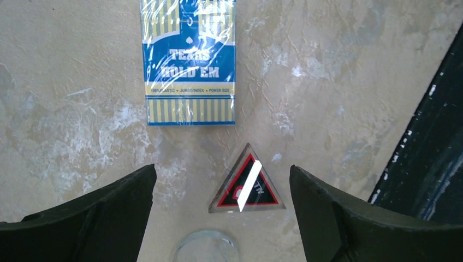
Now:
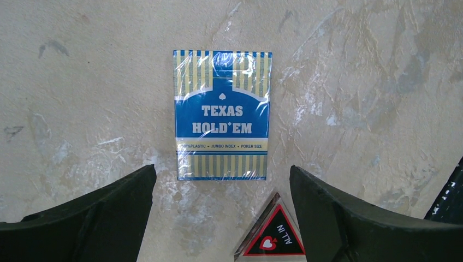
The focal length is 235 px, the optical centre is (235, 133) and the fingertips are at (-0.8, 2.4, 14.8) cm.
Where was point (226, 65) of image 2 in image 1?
[192, 7]
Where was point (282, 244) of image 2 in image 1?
[254, 194]
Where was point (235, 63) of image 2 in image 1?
[200, 5]
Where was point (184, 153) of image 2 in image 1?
[154, 97]
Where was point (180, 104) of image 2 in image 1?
[148, 48]
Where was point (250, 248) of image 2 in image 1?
[224, 198]
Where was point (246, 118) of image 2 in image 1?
[213, 62]
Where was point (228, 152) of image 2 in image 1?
[197, 97]
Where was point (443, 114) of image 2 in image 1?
[398, 66]
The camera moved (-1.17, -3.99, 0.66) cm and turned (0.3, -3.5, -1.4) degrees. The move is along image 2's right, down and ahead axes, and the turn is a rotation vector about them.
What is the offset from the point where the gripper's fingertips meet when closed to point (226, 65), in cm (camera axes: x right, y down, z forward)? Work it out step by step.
Match in image 1: (192, 7)
Lens distortion: small
With the camera's turn undone = (192, 7) rotated by (-0.3, 3.5, 1.4) degrees = (210, 9)
Disparity in y = 9 − 65 = -56 px
Pixels from centre = 9 − 133 = -124 px
Depth = (focal length × move down − pixels from centre × move ahead) / disparity = (235 × (-3.99) − (-124) × 0.66) / (-56) = (-937.65 − (-81.84)) / (-56) = -855.81 / (-56) = 15.3 cm
Right of the camera = (x − centre x) × depth / focal length = (226 − 235) × 15.3 / 235 = -0.6 cm
Down from the camera = (y − centre y) × depth / focal length = (65 − 133) × 15.3 / 235 = -4.4 cm
From the fingertips = (right, down, depth) − fingertips = (-0.6, -4.4, 15.3) − (-0.8, 2.4, 14.8) = (0.2, -6.8, 0.5) cm
If I closed now, would that point be between the fingertips? no
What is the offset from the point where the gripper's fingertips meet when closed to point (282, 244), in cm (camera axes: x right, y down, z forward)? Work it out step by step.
Match in image 1: (254, 194)
Lens distortion: small
With the camera's turn undone = (254, 194) rotated by (-0.3, 3.5, 1.4) degrees = (267, 196)
Disparity in y = 196 − 244 = -48 px
Pixels from centre = 196 − 133 = 63 px
Depth = (focal length × move down − pixels from centre × move ahead) / disparity = (235 × (-3.99) − 63 × 0.66) / (-48) = (-937.65 − 41.58) / (-48) = -979.23 / (-48) = 20.4 cm
Right of the camera ≈ 4.1 cm
Down from the camera ≈ 9.8 cm
From the fingertips = (right, down, depth) − fingertips = (4.1, 9.8, 20.4) − (-0.8, 2.4, 14.8) = (4.9, 7.4, 5.6) cm
If I closed now, would that point be between the fingertips? no
